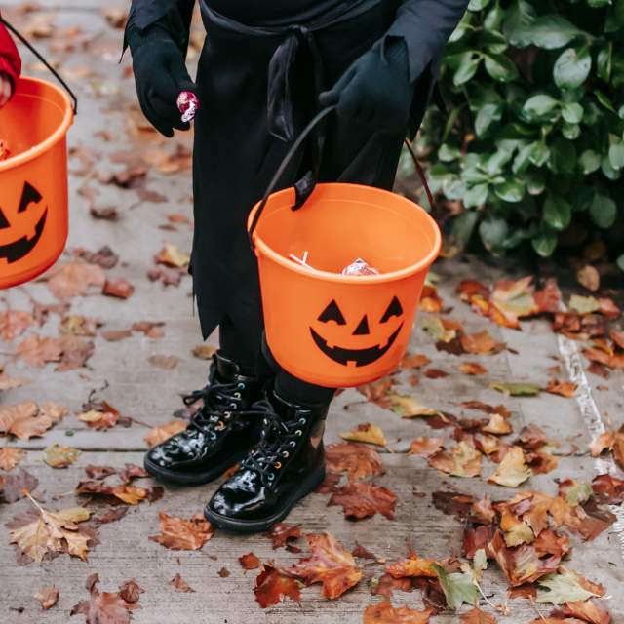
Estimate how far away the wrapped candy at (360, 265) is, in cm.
221.1
